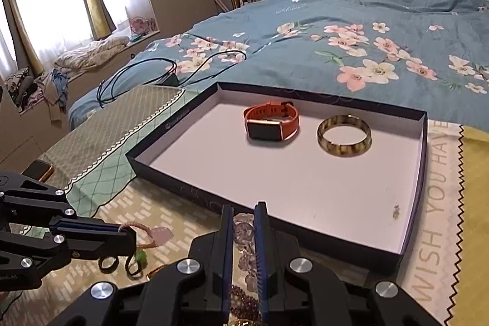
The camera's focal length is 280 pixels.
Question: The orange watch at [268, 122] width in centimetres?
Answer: 6.2

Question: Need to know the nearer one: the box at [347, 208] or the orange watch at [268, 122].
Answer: box

